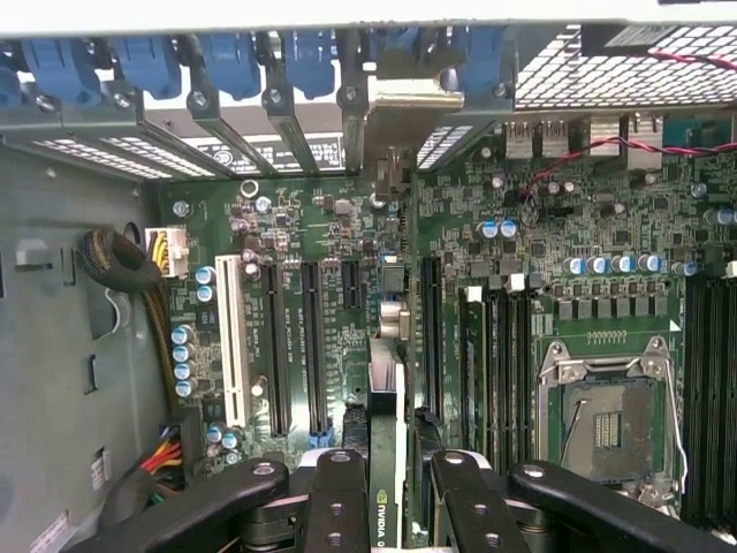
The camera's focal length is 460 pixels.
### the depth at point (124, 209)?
~20.8 cm

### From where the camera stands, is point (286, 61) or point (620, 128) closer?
point (286, 61)

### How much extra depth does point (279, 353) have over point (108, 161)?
~6.6 cm

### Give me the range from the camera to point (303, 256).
~23.5 cm

